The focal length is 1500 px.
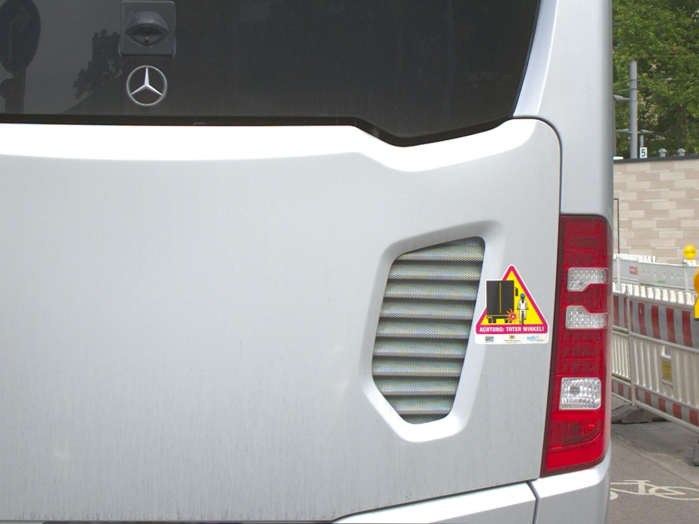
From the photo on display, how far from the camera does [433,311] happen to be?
3.90m

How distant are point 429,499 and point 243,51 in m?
1.23

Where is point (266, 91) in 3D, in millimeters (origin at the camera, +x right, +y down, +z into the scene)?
(-215, -435, 3852)

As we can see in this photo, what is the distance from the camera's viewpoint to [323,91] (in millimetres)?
3824

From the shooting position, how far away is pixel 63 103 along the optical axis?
3.79 m

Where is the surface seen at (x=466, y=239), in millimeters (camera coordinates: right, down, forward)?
(298, -56, 3815)

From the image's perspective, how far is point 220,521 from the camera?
3855 mm

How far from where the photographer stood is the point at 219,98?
3797mm

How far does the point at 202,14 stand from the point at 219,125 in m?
0.28

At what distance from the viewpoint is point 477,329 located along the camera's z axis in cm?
383

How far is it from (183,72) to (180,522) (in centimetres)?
114

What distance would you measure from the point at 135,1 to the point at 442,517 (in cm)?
153

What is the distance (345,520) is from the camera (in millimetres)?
3822

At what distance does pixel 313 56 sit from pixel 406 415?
951 millimetres

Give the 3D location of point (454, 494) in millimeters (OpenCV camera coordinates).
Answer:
(271, 598, 3875)

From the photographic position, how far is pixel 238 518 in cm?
381

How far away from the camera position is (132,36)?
377 cm

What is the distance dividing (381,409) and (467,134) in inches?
29.1
